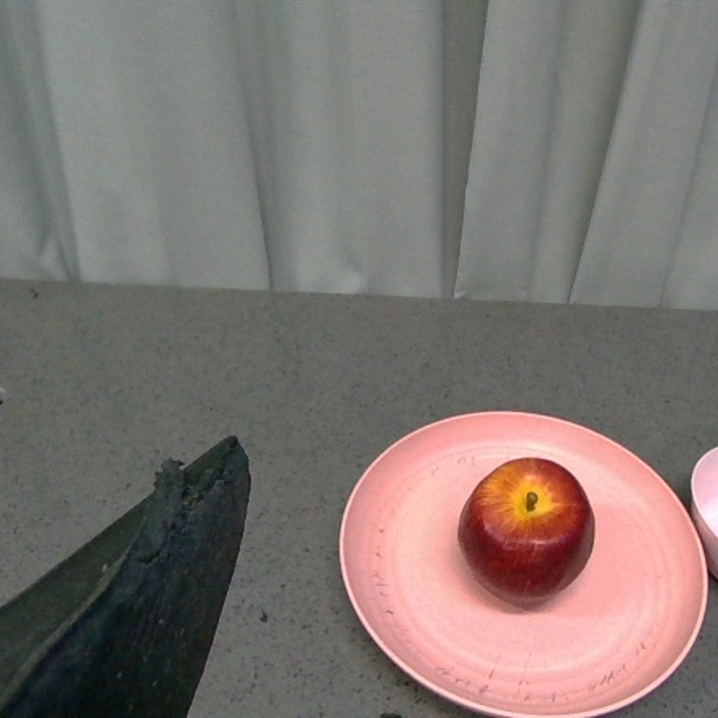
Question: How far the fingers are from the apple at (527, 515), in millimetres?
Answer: Around 275 mm, I'd say.

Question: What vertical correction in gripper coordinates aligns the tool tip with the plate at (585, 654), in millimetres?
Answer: Move 272 mm down.

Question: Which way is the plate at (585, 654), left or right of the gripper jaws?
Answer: That's right.

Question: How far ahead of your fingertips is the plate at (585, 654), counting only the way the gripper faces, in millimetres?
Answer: 149 mm forward.

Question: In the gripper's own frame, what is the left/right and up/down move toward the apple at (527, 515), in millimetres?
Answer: It's 34 mm right and 199 mm down.

